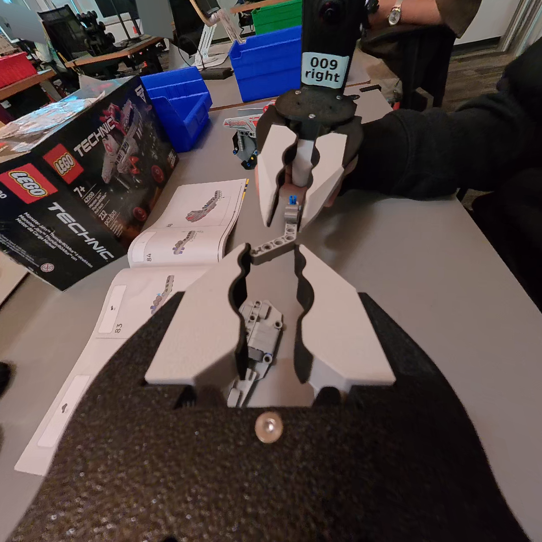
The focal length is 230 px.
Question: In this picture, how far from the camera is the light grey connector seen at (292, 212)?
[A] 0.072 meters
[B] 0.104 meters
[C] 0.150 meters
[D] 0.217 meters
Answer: C

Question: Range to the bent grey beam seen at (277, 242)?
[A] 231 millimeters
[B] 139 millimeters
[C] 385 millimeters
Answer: B

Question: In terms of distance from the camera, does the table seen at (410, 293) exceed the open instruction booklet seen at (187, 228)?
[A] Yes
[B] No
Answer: B

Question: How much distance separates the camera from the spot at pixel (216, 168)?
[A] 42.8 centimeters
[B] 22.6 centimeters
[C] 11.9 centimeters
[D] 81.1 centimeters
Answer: A

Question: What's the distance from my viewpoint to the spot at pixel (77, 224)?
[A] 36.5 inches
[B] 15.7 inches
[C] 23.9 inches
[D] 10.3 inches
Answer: D

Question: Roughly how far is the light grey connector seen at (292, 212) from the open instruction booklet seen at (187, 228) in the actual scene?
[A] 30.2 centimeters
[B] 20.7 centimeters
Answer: B

